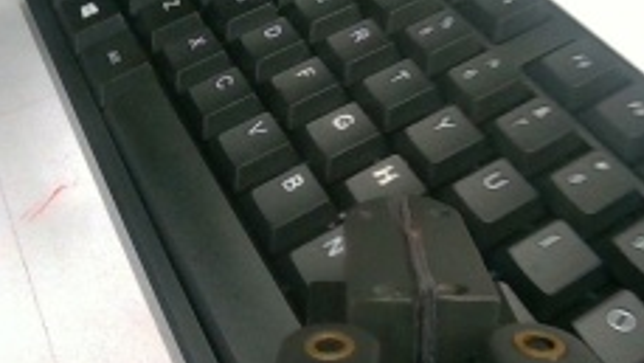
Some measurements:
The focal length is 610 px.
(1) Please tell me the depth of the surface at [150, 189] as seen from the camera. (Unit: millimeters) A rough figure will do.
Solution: About 143 mm
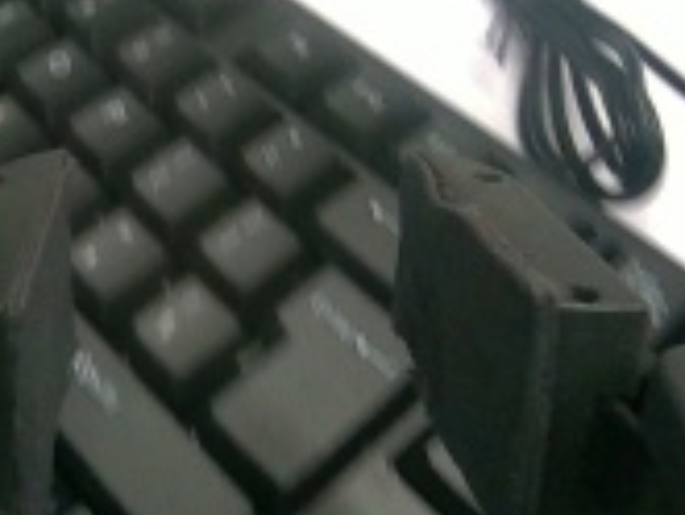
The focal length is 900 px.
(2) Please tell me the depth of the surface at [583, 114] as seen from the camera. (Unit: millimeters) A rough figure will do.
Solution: About 209 mm
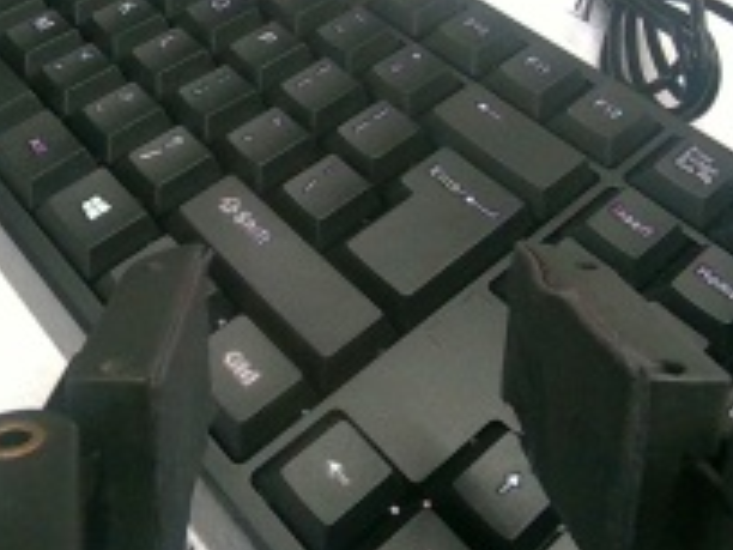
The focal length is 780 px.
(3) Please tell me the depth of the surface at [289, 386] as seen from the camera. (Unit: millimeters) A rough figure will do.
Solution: About 132 mm
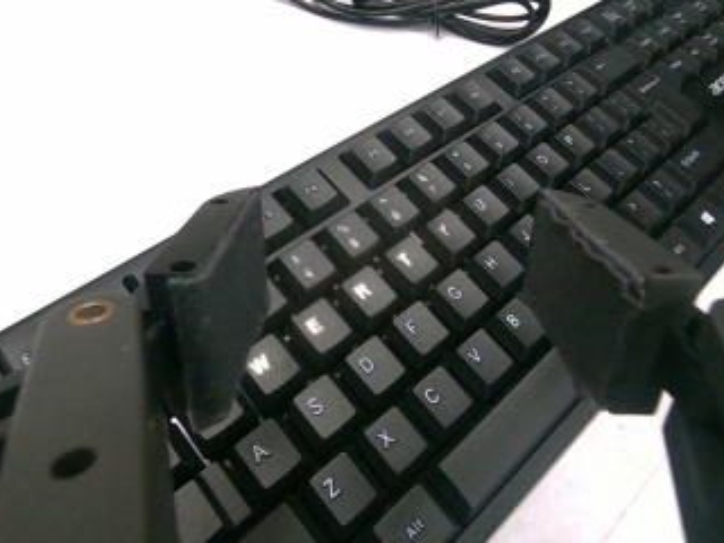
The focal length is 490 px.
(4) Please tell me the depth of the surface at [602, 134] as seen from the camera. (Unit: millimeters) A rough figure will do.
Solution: About 208 mm
